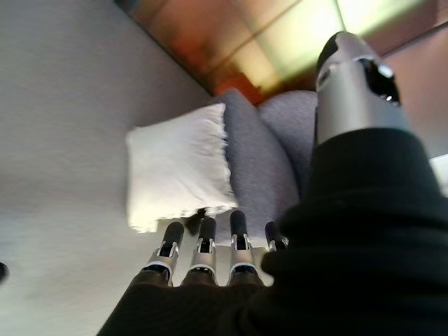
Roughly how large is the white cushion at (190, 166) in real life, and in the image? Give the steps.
True size ≈ 38.0 cm
Opposite edges: (128, 174), (226, 162)
Size in pixels = √((226 − 128)² + (174 − 162)²) = 99 px
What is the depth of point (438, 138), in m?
1.073
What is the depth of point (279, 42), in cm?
130.0
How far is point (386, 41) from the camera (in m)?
1.311
